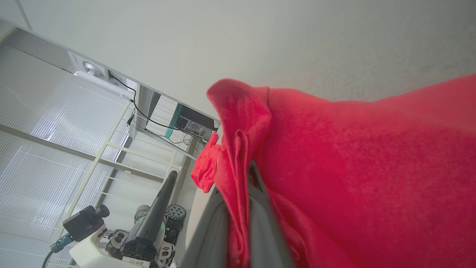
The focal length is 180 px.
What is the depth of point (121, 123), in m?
2.315
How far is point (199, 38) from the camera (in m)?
0.678
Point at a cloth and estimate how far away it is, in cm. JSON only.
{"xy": [203, 170], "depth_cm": 48.6}
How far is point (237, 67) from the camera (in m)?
0.762
